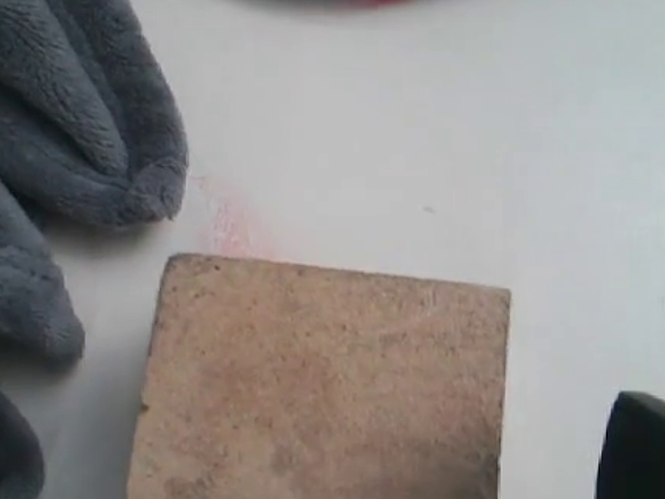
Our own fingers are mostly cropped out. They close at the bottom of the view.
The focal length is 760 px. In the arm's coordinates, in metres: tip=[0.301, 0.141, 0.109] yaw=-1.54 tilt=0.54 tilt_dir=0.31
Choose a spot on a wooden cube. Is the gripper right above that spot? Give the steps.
Wooden cube: at (318, 457)
Where the gripper would land: (309, 463)
Offset right in the image ~ 0.001 m
Offset up in the image ~ 0.001 m
Image right, in the arm's axes = (cos(yaw), sin(yaw)) = (cos(-1.54), sin(-1.54)) = (0.031, -1.000)
Image up, in the arm's axes = (-sin(yaw), cos(yaw)) = (1.000, 0.031)
Move = offset right * image right + offset up * image up = 0.001 * (0.031, -1.000) + 0.001 * (1.000, 0.031) = (0.001, -0.001) m
Target = tip + move = (0.301, 0.141) + (0.001, -0.001) = (0.302, 0.140) m
Length of the move = sqrt(0.001**2 + (-0.001)**2) = 0.001 m
Lined up (within 0.02 m)? 0.001 < 0.02, so yes
